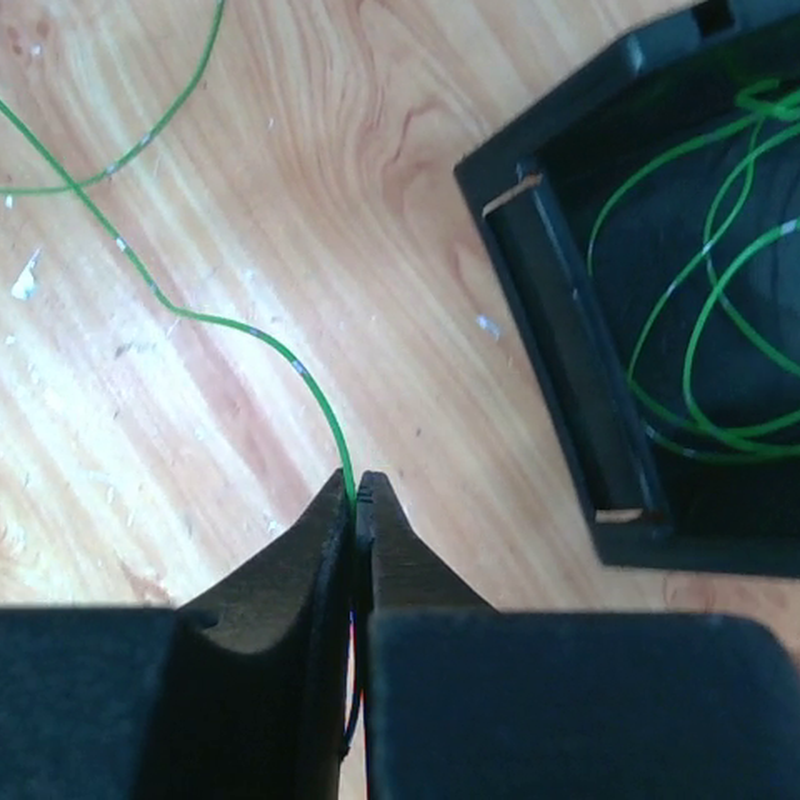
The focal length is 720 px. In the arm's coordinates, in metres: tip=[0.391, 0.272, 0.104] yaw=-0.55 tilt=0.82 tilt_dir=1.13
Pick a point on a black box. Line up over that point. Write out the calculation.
Black box: at (557, 342)
Spot straight below the gripper: (401, 441)
Error right in the image: about 0.045 m
Error up in the image: about 0.032 m
Image right, in the arm's axes = (cos(yaw), sin(yaw)) = (cos(-0.55), sin(-0.55)) = (0.853, -0.523)
Image up, in the arm's axes = (-sin(yaw), cos(yaw)) = (0.523, 0.853)
Move = error right * image right + error up * image up = 0.045 * (0.853, -0.523) + 0.032 * (0.523, 0.853) = (0.055, 0.004) m
Target = tip + move = (0.391, 0.272) + (0.055, 0.004) = (0.446, 0.276) m
Distance to move = sqrt(0.055^2 + 0.004^2) = 0.055 m
Lined up before the move (within 0.02 m)? 0.055 >= 0.02, so no
